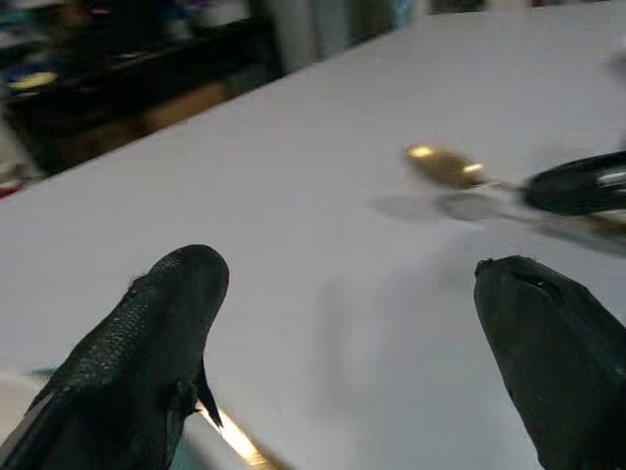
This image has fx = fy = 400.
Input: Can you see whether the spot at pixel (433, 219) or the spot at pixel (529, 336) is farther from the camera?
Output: the spot at pixel (433, 219)
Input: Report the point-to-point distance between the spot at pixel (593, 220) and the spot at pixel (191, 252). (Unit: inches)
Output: approximately 11.3 inches
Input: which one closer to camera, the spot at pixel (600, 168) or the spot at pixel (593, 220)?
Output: the spot at pixel (600, 168)
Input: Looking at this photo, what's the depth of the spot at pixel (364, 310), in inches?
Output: approximately 9.9 inches
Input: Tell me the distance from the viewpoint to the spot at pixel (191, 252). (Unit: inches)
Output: approximately 3.4 inches
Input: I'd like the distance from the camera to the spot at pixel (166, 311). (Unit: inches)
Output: approximately 2.7 inches
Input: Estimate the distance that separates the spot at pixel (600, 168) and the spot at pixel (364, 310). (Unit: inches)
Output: approximately 6.5 inches
